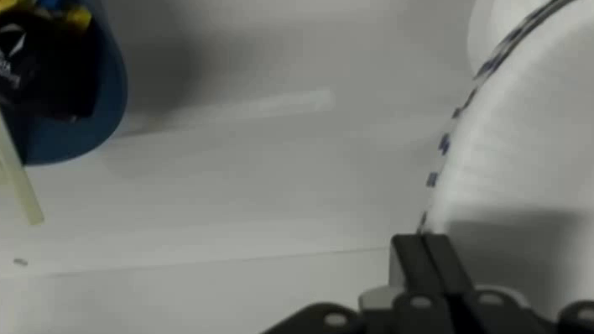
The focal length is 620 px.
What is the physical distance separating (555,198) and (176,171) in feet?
1.26

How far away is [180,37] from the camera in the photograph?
0.41 metres

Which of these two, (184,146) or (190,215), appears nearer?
(184,146)

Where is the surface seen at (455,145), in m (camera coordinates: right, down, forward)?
(0.043, -0.006, 0.167)

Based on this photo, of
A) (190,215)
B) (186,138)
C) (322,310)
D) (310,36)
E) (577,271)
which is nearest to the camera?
(322,310)

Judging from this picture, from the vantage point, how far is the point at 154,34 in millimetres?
405

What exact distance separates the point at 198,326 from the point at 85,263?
0.14m

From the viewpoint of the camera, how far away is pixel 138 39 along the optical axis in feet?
1.34

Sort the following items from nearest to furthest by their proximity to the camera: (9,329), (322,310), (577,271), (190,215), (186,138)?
(322,310) → (577,271) → (186,138) → (190,215) → (9,329)

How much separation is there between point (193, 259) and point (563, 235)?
1.569 feet

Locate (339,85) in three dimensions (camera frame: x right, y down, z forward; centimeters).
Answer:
(3.0, -5.7, 43.1)

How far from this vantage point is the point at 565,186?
0.16 m

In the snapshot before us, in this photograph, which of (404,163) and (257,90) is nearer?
(257,90)

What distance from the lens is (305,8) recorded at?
0.38 meters

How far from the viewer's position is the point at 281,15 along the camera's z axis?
388 mm

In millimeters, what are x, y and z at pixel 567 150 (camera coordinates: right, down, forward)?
(73, -4, 164)

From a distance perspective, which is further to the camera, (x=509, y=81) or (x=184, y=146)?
(x=184, y=146)

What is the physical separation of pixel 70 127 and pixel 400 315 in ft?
1.18

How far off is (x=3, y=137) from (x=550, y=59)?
1.215 ft

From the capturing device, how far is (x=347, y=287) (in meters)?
0.55

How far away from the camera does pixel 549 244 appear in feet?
0.54

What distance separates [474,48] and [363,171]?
0.575ft

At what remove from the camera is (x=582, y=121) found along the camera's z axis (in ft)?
0.54
